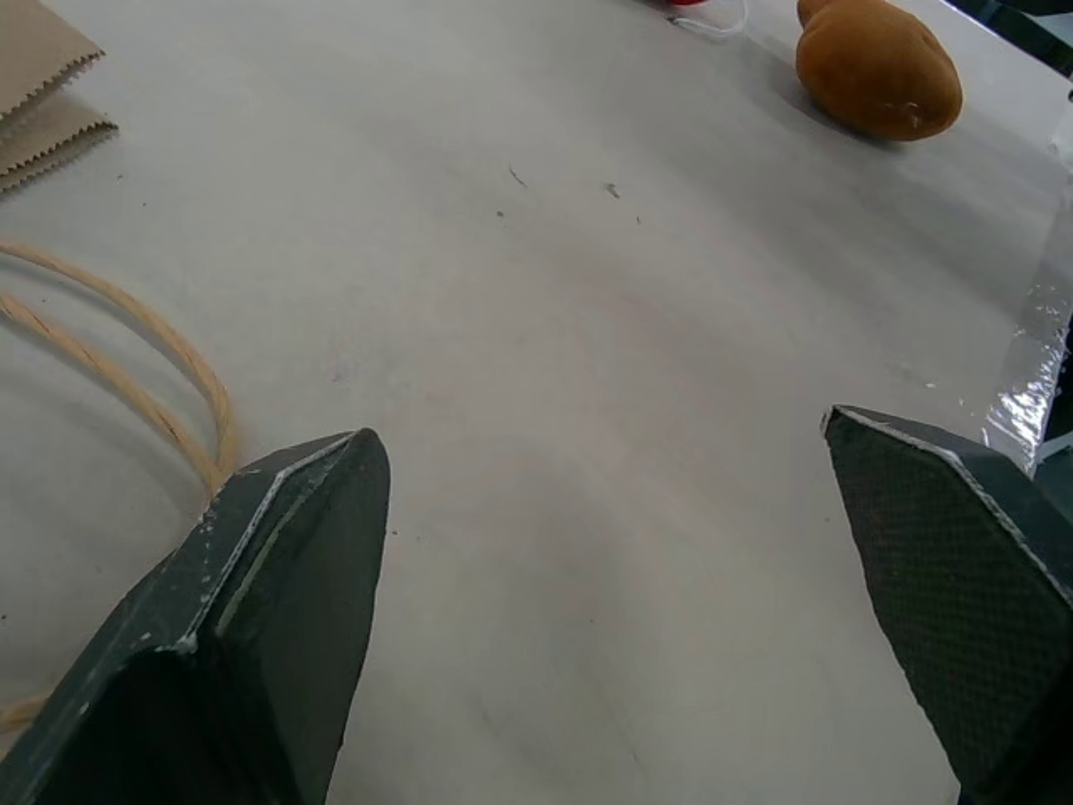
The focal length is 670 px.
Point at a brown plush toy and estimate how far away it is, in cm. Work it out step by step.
Location: (874, 66)
Edge pixels: (797, 70), (956, 70)
Apparent span = 956 - 797 = 159 px
Actual span ≈ 7.5 cm
Distance = focal length * actual span / apparent span = 670 * 7.5 / 159 = 31.6 cm
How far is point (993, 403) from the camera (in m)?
0.231
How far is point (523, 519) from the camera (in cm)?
13.9
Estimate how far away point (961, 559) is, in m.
0.068
